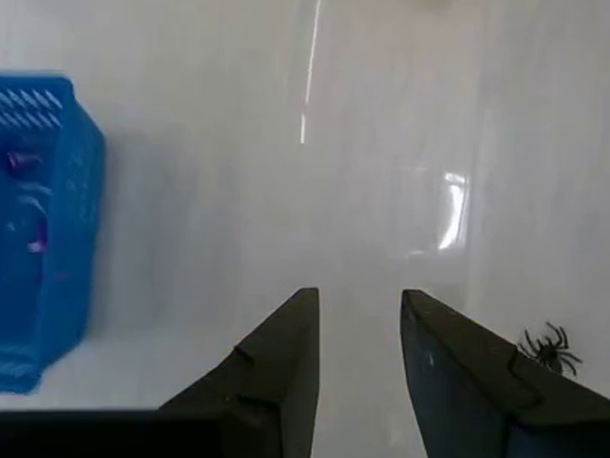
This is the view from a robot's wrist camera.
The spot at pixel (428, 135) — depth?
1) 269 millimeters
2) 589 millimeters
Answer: 1)
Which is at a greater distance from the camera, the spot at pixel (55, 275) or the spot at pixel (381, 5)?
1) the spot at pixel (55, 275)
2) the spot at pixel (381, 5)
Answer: 2)
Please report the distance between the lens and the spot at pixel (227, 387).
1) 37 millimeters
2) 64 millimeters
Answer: 2)
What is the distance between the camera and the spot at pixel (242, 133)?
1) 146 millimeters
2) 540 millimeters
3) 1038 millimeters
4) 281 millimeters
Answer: 4)
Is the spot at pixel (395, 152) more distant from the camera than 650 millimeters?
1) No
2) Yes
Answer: 1)
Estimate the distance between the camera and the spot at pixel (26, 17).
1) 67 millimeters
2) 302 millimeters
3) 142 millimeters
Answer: 2)
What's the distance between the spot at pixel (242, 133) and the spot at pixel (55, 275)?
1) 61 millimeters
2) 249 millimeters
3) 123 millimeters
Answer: 3)
